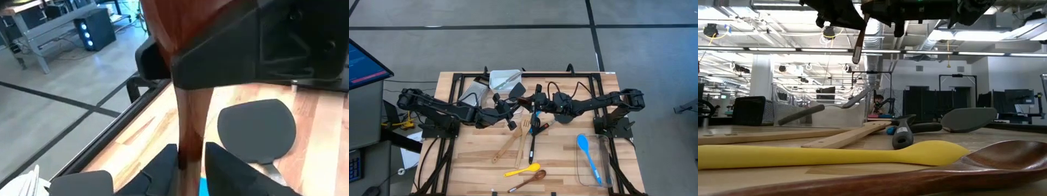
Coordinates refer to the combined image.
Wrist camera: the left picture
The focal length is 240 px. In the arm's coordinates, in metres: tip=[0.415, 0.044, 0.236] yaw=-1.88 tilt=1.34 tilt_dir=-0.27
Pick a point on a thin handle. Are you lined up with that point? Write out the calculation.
Thin handle: at (188, 137)
Spot straight below the gripper: (193, 154)
Error right in the picture ~ 0.000 m
Error up in the picture ~ -0.009 m (measured parallel to the ground, though from here the point appears above the landing spot)
Picture right, in the arm's axes = (cos(yaw), sin(yaw)) = (cos(-1.88), sin(-1.88)) = (-0.304, -0.953)
Picture up, in the arm's axes = (-sin(yaw), cos(yaw)) = (0.953, -0.304)
Move = error right * picture right + error up * picture up = 0.000 * (-0.304, -0.953) + (-0.009) * (0.953, -0.304) = (-0.009, 0.003) m
New position = tip + move = (0.415, 0.044) + (-0.009, 0.003) = (0.406, 0.047) m
Length of the move = sqrt((-0.009)**2 + 0.003**2) = 0.009 m
Lined up (within 0.02 m)? 0.009 < 0.02, so yes
